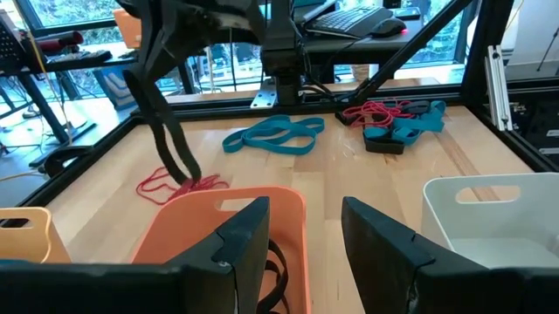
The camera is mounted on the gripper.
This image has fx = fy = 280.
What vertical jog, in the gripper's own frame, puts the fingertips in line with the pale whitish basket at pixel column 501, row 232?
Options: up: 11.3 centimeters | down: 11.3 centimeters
down: 11.3 centimeters
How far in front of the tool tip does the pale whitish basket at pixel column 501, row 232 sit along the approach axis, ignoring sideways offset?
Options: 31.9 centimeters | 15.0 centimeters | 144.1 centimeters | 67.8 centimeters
15.0 centimeters
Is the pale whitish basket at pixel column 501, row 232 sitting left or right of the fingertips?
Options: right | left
right
